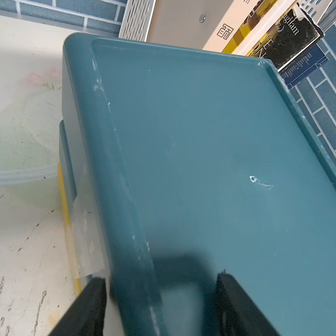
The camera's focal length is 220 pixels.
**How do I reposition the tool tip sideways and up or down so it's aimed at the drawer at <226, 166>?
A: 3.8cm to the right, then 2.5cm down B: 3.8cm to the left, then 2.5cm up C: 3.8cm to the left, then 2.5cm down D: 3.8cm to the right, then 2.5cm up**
D

